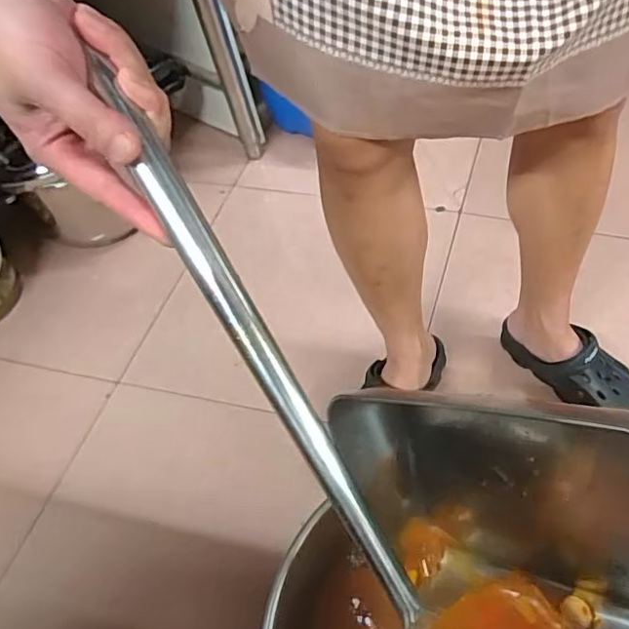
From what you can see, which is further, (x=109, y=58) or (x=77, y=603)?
(x=77, y=603)

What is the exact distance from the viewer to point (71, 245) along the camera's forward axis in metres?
1.249

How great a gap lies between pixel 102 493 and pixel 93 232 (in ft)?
1.842

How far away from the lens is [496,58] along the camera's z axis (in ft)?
1.386

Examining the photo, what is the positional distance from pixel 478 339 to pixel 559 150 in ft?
1.315

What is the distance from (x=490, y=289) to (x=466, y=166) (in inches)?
12.11

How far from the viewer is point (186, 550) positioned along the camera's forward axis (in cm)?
88.4

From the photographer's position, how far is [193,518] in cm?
91.0

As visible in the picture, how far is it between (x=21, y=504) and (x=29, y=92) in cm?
79.5

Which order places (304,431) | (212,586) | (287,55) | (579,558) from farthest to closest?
(212,586) > (287,55) > (579,558) > (304,431)

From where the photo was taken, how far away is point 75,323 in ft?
3.688

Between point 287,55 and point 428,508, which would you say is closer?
point 428,508

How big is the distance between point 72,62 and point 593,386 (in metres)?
0.724

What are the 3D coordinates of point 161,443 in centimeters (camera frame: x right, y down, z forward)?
(-23.7, 21.6, 98.2)

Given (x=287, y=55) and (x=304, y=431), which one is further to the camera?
(x=287, y=55)

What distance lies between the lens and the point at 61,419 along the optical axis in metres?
1.029

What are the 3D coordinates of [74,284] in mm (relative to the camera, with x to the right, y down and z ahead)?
(-432, -51, 1174)

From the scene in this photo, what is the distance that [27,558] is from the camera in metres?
0.902

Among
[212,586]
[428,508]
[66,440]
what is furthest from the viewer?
[66,440]

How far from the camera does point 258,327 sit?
33.9 cm

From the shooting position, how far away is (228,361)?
1.020m

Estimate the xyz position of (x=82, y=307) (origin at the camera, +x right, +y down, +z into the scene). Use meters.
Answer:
(-0.406, -0.007, 1.137)

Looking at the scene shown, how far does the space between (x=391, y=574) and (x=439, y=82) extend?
0.366 meters
